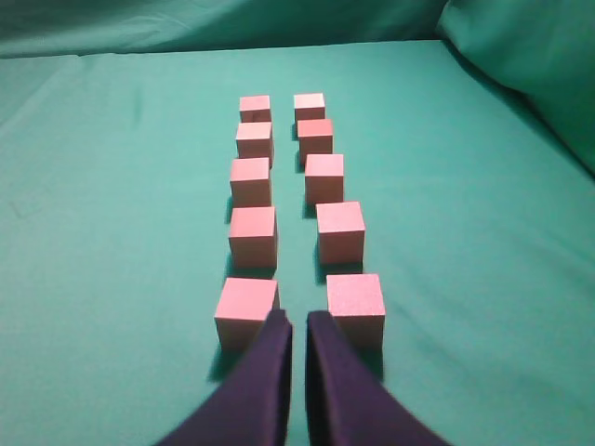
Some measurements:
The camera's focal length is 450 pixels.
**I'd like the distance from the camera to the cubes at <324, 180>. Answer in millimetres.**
354

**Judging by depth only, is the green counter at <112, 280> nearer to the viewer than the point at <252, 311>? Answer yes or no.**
No

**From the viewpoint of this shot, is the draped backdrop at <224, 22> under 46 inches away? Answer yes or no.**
Yes

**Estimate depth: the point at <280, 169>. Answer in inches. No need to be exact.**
16

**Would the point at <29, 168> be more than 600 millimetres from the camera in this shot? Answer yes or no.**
No

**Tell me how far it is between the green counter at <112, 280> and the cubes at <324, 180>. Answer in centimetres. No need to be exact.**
17

